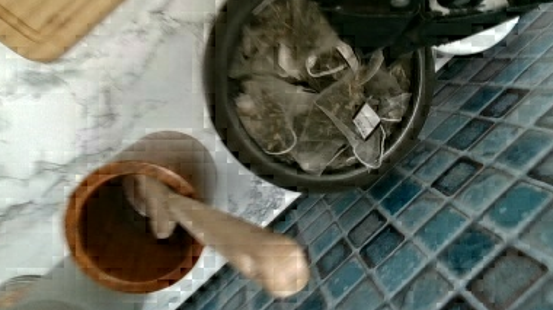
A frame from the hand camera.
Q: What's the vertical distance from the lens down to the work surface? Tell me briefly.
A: The camera is at 43.3 cm.
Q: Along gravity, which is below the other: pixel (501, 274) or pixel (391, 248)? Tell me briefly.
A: Pixel (391, 248) is lower.
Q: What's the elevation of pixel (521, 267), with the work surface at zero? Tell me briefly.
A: Its height is 25.8 cm.
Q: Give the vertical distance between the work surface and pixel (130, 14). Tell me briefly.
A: It's 0.0 cm up.
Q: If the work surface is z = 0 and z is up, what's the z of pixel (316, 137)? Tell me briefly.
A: It's 14.7 cm up.
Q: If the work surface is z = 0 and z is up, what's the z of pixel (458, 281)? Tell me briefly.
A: Its height is 23.7 cm.
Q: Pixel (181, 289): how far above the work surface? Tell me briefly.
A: Its height is 0.0 cm.
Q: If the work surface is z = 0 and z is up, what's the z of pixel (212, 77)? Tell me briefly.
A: It's 13.9 cm up.
